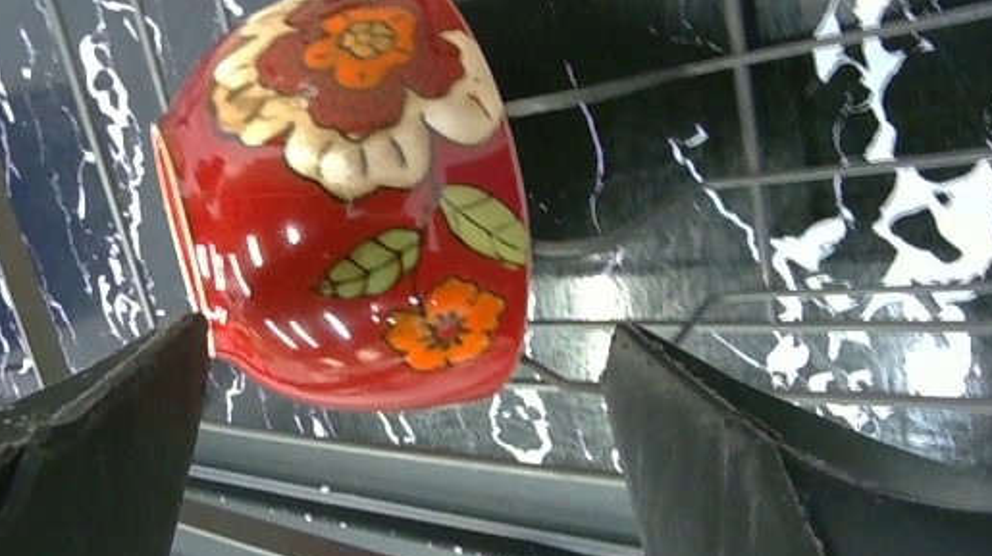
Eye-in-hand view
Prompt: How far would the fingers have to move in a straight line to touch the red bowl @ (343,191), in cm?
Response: About 3.0 cm

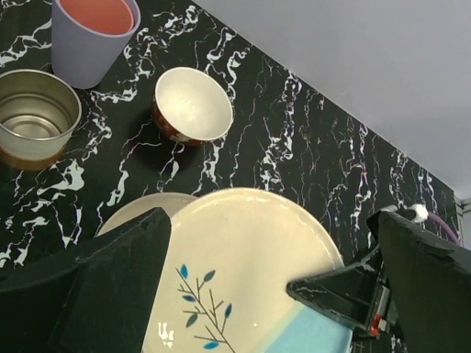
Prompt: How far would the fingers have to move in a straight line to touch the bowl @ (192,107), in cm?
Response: About 42.1 cm

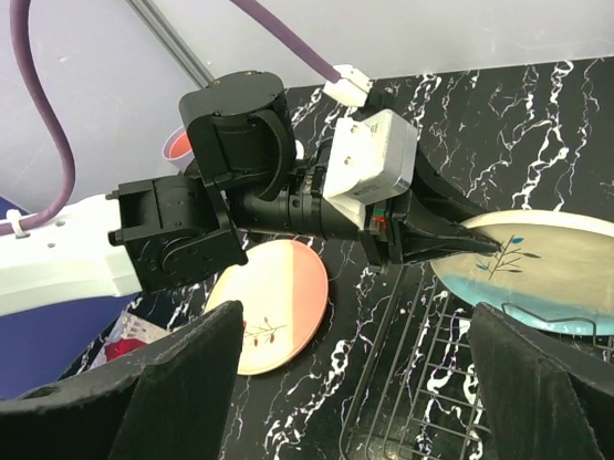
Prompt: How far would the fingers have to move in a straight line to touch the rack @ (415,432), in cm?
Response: About 36.4 cm

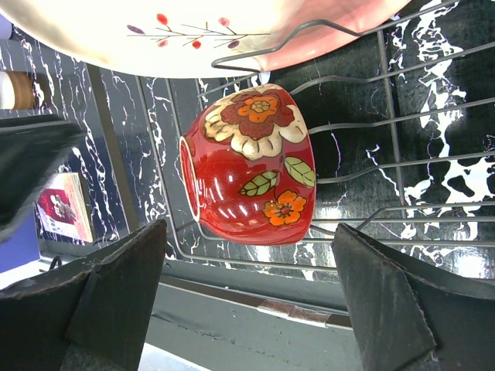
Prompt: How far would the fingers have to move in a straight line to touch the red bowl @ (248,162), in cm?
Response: About 3.9 cm

